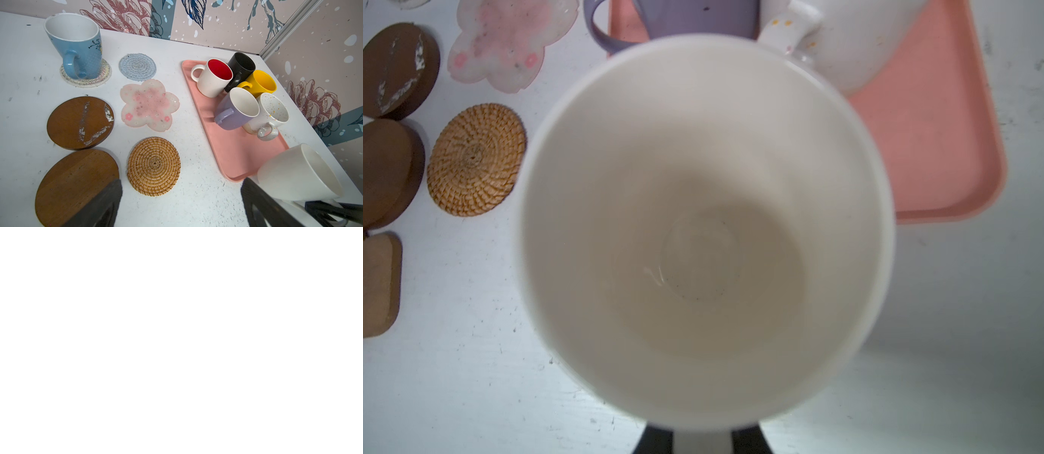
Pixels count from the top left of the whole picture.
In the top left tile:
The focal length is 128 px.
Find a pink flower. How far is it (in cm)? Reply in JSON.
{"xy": [149, 104], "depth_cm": 33.0}
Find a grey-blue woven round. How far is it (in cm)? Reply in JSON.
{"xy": [137, 66], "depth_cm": 38.0}
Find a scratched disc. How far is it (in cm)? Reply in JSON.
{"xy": [78, 121], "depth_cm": 24.9}
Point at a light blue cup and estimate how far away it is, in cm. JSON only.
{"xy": [78, 44], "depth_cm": 22.7}
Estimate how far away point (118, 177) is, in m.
0.227
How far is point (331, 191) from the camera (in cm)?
18.5
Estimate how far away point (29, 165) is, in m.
0.206
